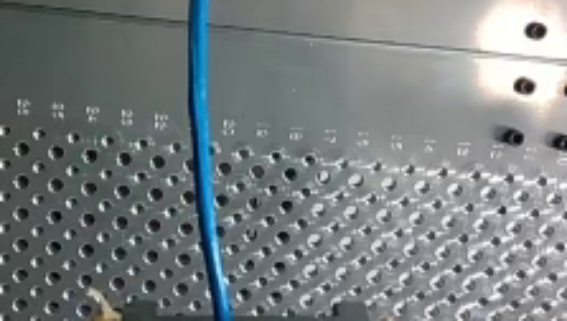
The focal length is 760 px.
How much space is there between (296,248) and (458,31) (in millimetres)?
158

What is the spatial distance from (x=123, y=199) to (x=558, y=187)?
0.865ft

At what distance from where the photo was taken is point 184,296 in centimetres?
47.7

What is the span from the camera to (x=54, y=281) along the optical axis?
47.1cm

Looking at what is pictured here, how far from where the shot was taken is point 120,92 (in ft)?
1.460

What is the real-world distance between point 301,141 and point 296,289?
0.095 meters

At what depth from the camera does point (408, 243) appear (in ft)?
1.570

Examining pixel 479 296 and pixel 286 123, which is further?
pixel 479 296

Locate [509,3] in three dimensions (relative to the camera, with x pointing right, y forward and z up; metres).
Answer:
(0.126, 0.449, 0.087)

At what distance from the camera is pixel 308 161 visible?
18.29 inches

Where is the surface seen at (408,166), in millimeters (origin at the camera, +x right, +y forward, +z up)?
(75, 471, -4)

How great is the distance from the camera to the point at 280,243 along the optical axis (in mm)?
473

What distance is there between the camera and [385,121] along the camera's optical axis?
460 millimetres

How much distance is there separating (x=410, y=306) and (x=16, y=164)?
260 millimetres

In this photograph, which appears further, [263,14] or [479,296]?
[479,296]

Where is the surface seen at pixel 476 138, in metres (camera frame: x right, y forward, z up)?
(0.114, 0.466, 0.012)

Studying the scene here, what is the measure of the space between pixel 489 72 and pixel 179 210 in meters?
0.199

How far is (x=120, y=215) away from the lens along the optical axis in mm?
462

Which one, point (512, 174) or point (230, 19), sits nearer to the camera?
point (230, 19)

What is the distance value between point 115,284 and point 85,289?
0.019 metres

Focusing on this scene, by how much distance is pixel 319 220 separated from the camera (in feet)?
1.545
